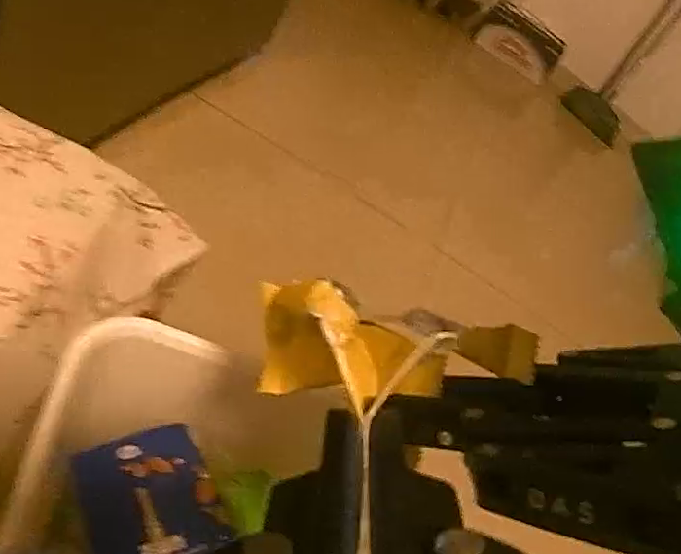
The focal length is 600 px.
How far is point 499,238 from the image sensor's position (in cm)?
121.2

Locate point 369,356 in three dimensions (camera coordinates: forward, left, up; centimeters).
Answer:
(22.6, -1.1, -3.0)

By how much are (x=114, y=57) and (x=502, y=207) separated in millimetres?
917

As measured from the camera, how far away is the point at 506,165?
1509mm

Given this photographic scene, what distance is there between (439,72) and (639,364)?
170.7cm

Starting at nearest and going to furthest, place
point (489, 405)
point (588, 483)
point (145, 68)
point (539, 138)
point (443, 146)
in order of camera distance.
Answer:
1. point (588, 483)
2. point (489, 405)
3. point (145, 68)
4. point (443, 146)
5. point (539, 138)

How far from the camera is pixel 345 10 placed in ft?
5.91

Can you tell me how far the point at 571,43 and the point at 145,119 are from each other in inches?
80.68

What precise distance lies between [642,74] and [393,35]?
4.084 ft

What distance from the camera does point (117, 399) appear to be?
1.170 ft

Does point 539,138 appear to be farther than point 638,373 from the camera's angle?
Yes

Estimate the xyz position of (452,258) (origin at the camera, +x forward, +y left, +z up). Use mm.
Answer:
(1068, -202, 34)

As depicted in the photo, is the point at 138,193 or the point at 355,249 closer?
the point at 138,193

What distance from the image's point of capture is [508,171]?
1483 mm

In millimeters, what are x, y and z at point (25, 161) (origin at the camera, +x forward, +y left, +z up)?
(315, 187, 68)

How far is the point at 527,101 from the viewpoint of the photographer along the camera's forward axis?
6.682ft

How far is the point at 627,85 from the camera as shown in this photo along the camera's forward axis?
7.672 feet

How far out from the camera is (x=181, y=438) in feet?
1.26

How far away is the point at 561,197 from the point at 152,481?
4.743ft

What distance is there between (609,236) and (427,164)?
0.63m

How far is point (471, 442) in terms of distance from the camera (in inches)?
6.97

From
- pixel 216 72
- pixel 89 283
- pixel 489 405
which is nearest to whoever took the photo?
pixel 489 405

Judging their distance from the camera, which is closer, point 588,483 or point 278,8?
point 588,483
